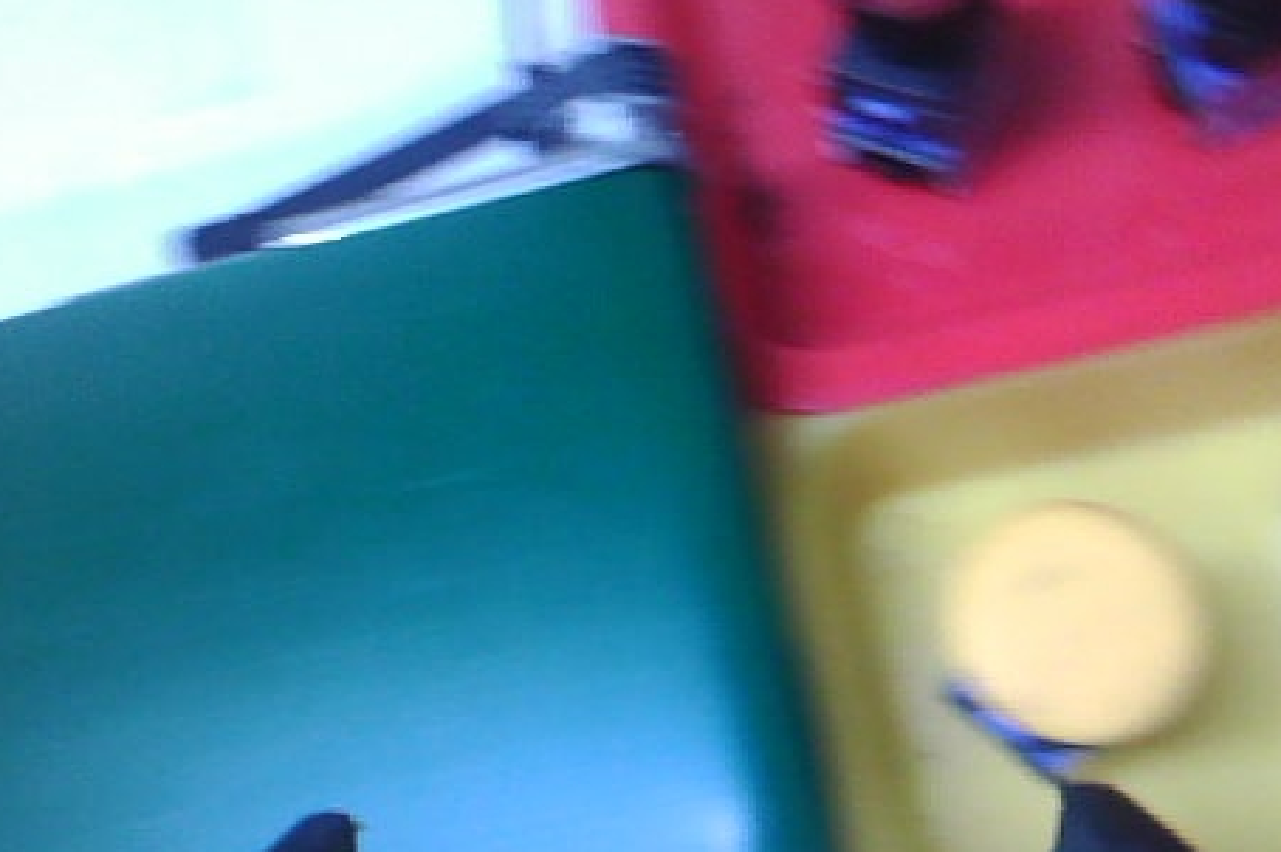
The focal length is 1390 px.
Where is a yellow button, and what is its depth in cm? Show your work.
Location: (1076, 627)
Endpoints: (970, 548), (1190, 701)
Apparent size = √((1190 - 970)² + (701 - 548)²) = 268 px
Physical size ≈ 4.1 cm
Depth = focal length · physical size / apparent size = 1390 · 4.1 / 268 = 21.3 cm
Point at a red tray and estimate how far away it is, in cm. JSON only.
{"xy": [1107, 232], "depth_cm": 31.2}
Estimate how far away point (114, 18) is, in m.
0.382
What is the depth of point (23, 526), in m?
0.261
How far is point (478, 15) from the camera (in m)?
0.359
